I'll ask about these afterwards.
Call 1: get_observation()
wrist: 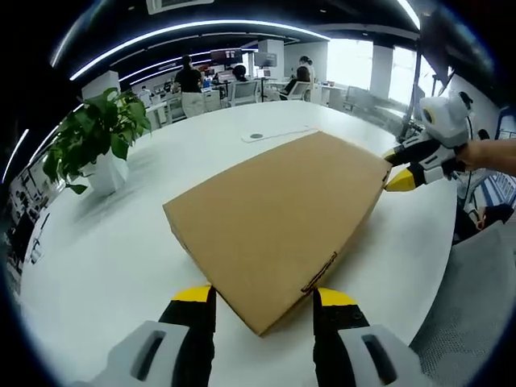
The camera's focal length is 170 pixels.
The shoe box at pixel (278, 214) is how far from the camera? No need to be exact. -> 14 cm
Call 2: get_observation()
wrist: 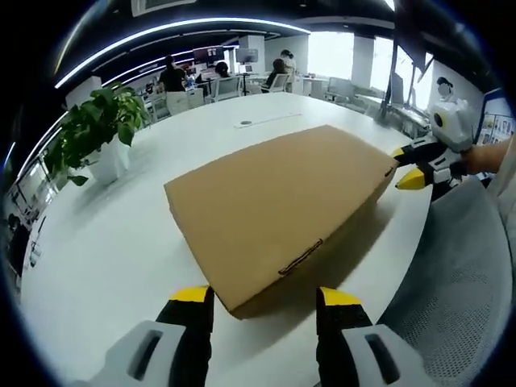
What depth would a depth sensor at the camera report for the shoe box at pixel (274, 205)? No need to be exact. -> 14 cm
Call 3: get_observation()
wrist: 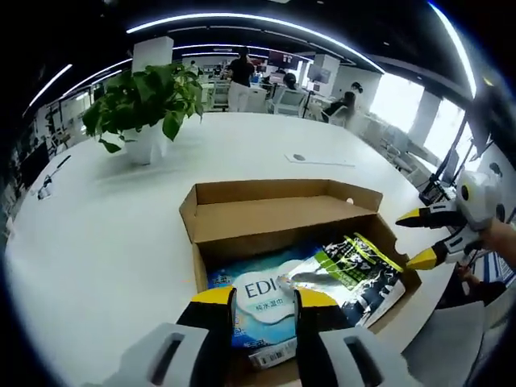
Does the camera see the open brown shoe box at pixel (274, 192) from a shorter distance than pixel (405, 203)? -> Yes
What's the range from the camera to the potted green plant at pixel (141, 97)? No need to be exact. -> 21 cm
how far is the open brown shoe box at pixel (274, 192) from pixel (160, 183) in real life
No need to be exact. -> 28 cm
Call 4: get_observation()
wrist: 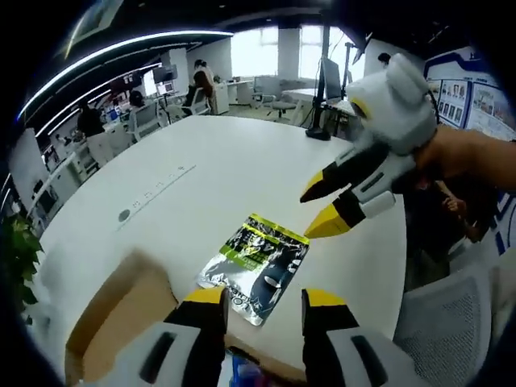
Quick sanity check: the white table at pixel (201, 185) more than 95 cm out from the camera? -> No
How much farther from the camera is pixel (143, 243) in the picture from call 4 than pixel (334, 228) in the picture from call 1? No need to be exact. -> 14 cm
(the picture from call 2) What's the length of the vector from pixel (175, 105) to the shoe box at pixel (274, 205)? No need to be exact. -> 282 cm
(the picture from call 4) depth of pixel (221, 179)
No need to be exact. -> 40 cm
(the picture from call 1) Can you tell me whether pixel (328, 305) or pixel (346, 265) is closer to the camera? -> Pixel (328, 305)
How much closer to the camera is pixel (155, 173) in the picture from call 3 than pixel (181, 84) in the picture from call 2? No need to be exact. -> 141 cm
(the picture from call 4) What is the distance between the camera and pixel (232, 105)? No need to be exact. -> 386 cm
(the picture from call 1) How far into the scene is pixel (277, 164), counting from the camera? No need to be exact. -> 19 cm
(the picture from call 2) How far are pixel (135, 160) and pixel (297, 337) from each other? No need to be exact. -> 64 cm
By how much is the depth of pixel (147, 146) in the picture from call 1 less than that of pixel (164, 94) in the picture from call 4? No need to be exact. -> 167 cm
